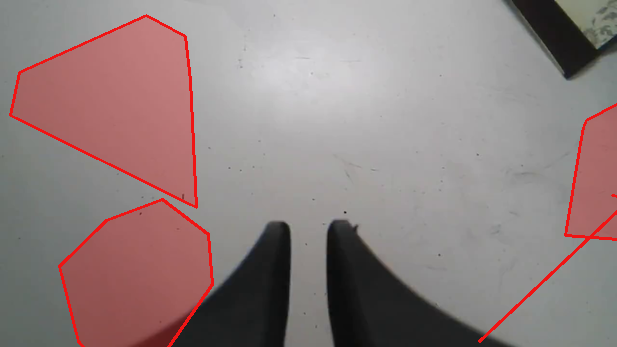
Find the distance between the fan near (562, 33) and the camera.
roughly 32.5 centimeters
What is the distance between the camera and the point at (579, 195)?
roughly 30.1 centimeters
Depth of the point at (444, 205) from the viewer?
roughly 29.7 centimeters
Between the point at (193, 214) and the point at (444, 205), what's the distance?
roughly 17.0 centimeters
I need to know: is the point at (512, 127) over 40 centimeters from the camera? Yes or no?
no
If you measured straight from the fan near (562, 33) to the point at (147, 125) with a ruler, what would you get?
roughly 31.0 centimeters
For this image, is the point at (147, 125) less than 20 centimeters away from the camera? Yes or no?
no
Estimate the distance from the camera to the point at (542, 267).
roughly 28.9 centimeters
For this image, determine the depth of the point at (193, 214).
roughly 29.1 centimeters
